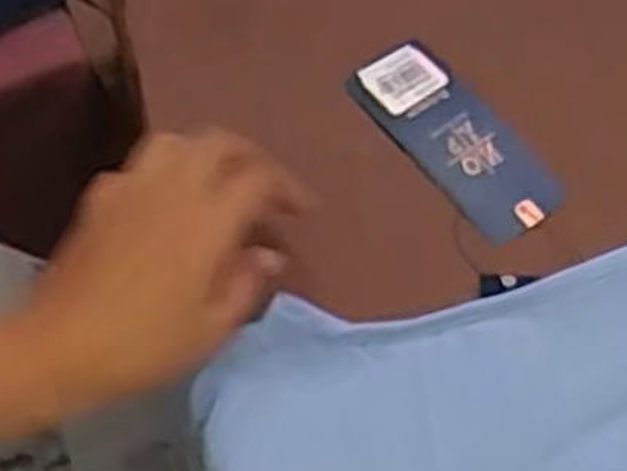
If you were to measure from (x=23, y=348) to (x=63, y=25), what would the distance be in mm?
272

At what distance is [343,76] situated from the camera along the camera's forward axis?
61.1 cm

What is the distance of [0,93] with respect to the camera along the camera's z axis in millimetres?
653

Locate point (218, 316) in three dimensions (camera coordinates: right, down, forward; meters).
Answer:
(-0.038, 0.032, 0.475)

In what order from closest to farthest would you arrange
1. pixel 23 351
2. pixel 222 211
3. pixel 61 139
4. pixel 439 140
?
pixel 23 351 → pixel 222 211 → pixel 439 140 → pixel 61 139

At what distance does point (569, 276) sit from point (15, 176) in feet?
1.033

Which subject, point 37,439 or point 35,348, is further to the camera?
point 37,439

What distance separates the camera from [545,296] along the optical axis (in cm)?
53.5

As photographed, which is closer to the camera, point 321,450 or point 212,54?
point 321,450

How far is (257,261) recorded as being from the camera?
522 mm

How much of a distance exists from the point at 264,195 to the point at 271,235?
0.112 ft

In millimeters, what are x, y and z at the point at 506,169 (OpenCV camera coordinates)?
(96, -33, 582)

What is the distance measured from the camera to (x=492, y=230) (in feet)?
1.880

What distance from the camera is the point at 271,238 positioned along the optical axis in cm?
52.9

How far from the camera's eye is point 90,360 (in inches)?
17.45

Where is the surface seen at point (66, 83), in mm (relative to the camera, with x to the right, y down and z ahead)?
(-132, -82, 653)

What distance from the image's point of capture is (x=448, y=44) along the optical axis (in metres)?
0.636

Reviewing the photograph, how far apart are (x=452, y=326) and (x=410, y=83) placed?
0.473 feet

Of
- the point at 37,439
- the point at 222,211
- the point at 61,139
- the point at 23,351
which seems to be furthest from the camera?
the point at 37,439

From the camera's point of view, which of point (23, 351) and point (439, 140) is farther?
point (439, 140)

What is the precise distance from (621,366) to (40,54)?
1.159ft

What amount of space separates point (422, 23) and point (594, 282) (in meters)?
0.181

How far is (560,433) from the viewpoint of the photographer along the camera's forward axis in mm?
502
